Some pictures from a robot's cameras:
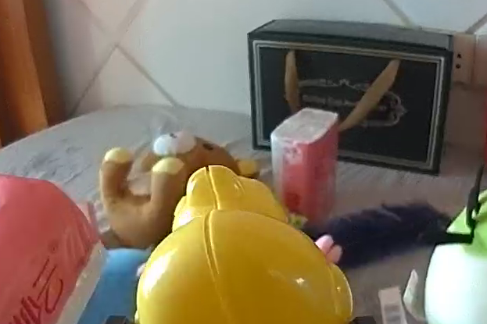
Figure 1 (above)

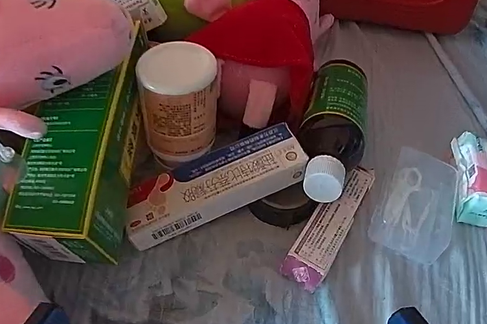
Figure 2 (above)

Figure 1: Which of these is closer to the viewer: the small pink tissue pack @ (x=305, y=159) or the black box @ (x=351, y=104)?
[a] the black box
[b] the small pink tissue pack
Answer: b
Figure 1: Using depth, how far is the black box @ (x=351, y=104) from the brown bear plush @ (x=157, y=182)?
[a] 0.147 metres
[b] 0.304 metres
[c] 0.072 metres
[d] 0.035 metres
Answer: b
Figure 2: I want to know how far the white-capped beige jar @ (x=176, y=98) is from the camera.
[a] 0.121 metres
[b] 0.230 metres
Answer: b
